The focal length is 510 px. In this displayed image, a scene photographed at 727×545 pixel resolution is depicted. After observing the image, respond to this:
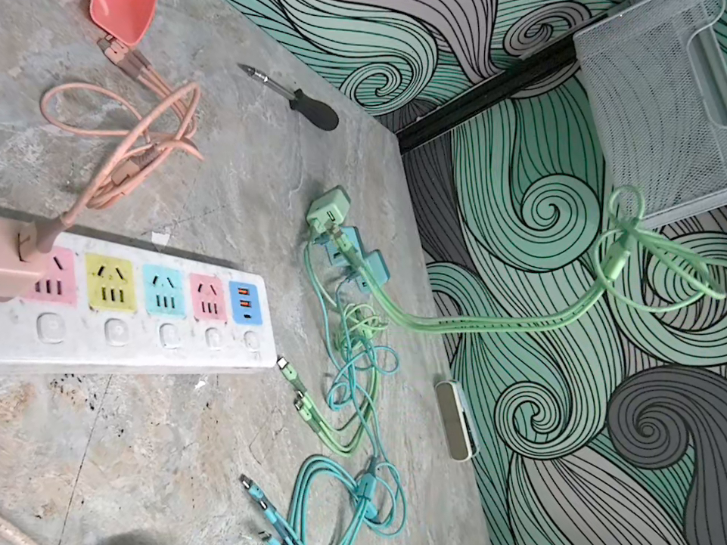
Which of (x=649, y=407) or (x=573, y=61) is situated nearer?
(x=649, y=407)

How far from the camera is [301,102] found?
0.65 m

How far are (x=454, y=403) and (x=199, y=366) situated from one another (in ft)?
1.57

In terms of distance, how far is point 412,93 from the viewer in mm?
916

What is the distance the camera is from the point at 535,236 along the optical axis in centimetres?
88.6

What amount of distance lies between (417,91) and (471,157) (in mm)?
143

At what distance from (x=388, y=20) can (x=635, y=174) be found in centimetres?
37.9

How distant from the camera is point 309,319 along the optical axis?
1.760 feet

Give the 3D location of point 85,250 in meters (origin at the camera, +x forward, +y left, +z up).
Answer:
(0.292, 0.173, 0.013)

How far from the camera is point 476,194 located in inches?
37.09

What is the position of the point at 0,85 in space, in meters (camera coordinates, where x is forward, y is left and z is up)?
(0.308, 0.239, 0.115)

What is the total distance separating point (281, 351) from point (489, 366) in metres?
0.50

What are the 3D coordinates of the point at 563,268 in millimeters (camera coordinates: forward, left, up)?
(858, -297, 0)

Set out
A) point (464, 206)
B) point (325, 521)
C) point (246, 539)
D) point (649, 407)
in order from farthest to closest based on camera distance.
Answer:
point (464, 206) → point (649, 407) → point (325, 521) → point (246, 539)

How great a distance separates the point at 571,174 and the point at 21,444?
0.83 metres

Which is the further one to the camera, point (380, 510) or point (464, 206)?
point (464, 206)

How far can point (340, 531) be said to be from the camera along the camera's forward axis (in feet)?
1.54

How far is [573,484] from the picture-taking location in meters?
0.80

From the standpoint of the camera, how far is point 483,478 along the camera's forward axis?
0.86 metres

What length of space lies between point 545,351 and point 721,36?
45.2cm

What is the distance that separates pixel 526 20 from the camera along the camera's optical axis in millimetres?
832

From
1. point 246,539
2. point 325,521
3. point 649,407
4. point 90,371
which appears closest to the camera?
point 90,371

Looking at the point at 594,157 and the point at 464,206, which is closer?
the point at 594,157
